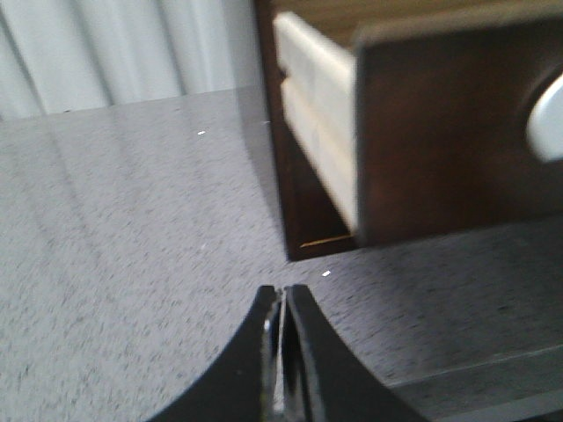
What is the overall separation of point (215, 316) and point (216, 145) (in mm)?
296

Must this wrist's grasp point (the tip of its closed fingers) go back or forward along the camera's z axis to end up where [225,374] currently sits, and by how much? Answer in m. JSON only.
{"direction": "back", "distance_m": 0.044}

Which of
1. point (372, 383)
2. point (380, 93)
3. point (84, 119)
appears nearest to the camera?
point (372, 383)

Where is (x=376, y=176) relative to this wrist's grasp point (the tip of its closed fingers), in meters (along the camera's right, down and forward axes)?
(0.032, -0.039, 0.028)

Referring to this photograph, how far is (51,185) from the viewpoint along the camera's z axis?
49.1cm

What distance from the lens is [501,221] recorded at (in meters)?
0.163

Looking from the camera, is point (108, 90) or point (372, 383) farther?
point (108, 90)

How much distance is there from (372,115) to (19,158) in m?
0.570

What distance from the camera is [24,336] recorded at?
29.1 cm

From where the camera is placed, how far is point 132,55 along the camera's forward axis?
69.9cm

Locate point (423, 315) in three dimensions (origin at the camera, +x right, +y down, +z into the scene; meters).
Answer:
(0.088, 0.076, 0.273)

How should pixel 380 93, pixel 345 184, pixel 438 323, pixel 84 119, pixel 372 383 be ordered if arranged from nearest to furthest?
pixel 372 383, pixel 380 93, pixel 345 184, pixel 438 323, pixel 84 119

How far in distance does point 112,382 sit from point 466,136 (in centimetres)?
23.0

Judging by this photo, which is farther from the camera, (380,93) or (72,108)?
(72,108)

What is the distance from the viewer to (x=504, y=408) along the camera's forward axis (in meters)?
0.243

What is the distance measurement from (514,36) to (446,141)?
0.035 metres

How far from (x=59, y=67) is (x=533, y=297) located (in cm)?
70.3

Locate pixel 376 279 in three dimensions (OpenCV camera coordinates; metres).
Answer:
(0.066, 0.060, 0.305)

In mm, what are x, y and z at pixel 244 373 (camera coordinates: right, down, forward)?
(-6, 30, 73)

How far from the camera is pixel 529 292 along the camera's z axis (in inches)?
11.03

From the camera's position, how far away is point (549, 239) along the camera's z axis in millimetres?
322

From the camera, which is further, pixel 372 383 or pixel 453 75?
pixel 453 75

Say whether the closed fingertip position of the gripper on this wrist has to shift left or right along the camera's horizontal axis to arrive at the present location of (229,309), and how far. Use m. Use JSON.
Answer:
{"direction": "left", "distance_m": 0.035}

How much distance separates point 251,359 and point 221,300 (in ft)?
0.757

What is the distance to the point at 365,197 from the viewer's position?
148 mm

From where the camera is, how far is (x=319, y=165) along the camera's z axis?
0.677ft

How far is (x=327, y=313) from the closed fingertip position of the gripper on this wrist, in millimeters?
173
